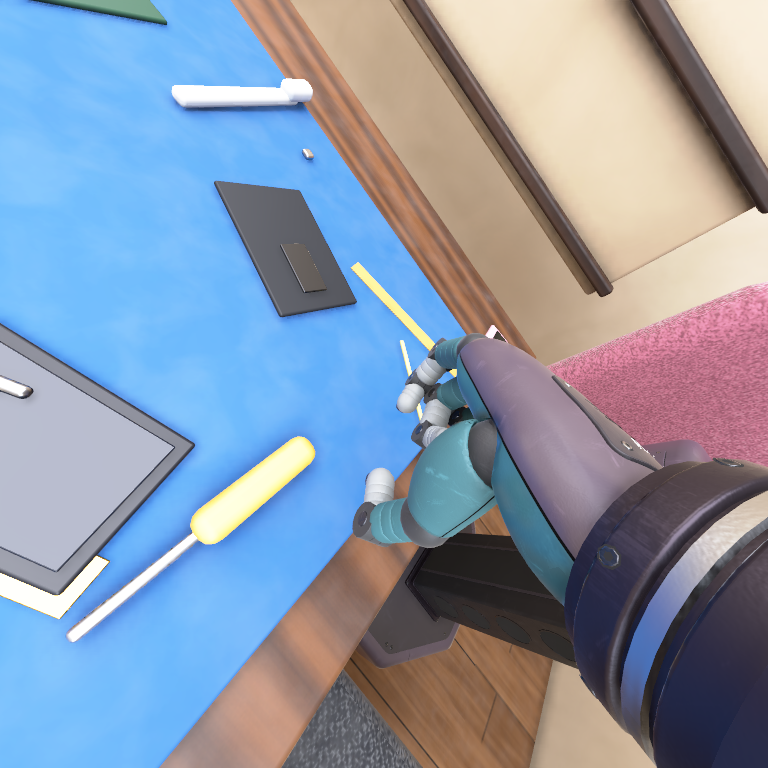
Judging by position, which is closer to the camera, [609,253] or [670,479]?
[670,479]

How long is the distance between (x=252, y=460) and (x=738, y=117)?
37.35 inches

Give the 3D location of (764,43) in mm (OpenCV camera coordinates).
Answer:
(612, -548, 480)

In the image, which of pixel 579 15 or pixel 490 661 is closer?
pixel 579 15

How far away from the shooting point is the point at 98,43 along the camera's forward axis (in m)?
0.291

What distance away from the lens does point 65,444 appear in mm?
180

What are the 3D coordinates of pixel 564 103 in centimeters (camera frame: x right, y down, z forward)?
(39.0, -60.6, 64.4)

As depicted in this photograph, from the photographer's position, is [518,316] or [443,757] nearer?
[443,757]

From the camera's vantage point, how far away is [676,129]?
0.573 metres

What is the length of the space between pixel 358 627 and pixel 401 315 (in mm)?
330

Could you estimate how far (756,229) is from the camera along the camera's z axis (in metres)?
0.895

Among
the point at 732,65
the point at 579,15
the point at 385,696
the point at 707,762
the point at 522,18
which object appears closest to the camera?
the point at 707,762

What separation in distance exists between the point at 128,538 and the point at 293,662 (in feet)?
0.474

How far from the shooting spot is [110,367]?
0.691 ft

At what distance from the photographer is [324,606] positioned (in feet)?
0.785

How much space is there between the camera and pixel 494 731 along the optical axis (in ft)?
3.372

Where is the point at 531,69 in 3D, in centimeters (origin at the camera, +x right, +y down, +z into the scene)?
(32.1, -68.4, 64.9)

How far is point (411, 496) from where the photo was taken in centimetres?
11.5

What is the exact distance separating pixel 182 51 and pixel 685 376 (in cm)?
96.5

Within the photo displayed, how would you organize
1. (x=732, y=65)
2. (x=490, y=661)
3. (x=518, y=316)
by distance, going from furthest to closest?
(x=518, y=316) > (x=490, y=661) > (x=732, y=65)

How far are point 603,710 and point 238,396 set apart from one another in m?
1.667

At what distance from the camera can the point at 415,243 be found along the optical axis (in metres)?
0.489

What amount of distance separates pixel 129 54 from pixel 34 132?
158mm
